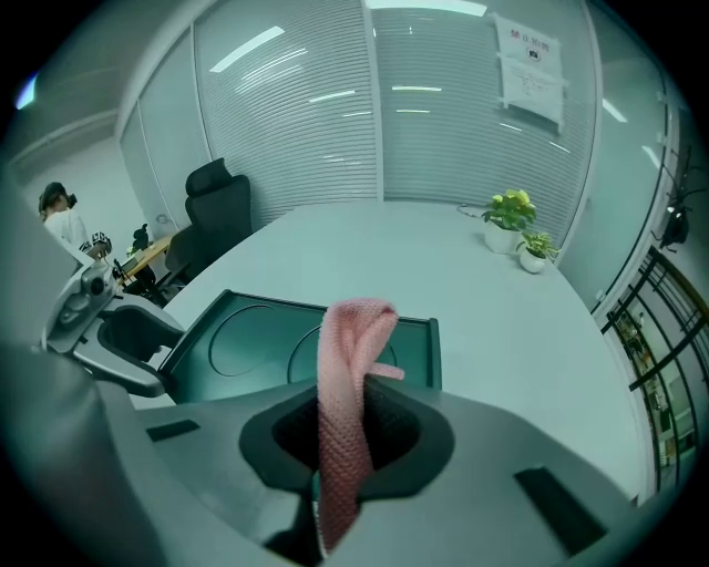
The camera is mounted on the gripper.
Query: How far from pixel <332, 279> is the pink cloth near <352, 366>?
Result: approx. 22.0 cm
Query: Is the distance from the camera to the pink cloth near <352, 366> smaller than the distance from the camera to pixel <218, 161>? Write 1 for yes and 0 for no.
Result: 1
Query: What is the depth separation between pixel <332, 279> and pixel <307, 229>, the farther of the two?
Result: approx. 22.5 cm
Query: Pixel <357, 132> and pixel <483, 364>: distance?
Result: approx. 88.1 cm
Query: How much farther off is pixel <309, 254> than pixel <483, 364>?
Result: approx. 22.9 cm
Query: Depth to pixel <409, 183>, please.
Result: approx. 66.6 cm
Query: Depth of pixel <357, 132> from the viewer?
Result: approx. 57.0 cm
